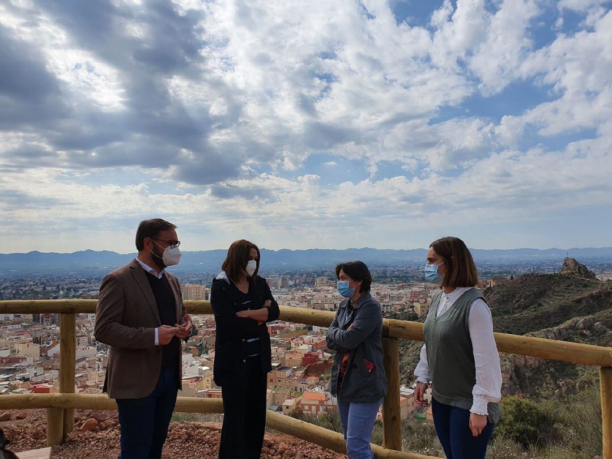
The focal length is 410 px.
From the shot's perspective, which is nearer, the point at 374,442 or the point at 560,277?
the point at 374,442

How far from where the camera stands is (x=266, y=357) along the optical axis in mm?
2980

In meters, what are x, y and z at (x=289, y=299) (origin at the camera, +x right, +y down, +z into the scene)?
(-0.23, 0.98, 5.73)

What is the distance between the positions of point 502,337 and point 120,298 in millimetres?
2371

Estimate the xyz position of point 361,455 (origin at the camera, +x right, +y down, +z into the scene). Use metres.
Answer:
(0.37, 1.51, 2.73)

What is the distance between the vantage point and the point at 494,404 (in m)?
2.20

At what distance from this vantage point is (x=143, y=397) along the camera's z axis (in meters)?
2.54

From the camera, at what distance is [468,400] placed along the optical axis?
7.23 feet

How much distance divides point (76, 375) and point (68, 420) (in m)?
0.42

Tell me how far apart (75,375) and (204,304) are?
138cm

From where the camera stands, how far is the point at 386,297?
24.1ft

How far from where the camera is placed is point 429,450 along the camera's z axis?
3268mm

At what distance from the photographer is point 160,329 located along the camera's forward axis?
8.36ft

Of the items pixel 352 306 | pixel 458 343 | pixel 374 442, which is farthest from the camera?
pixel 374 442

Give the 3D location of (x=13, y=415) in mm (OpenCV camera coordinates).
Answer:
(-2937, 1868, 4117)

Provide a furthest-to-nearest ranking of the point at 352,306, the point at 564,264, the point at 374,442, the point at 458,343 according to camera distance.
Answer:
the point at 564,264 → the point at 374,442 → the point at 352,306 → the point at 458,343

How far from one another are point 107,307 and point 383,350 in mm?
1860

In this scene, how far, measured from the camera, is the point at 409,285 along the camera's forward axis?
1608 cm

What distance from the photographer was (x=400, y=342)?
10.5 feet

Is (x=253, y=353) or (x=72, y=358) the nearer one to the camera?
(x=253, y=353)

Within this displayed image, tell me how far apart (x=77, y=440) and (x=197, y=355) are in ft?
4.68

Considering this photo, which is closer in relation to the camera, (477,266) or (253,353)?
(477,266)

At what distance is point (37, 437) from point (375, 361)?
3272 mm
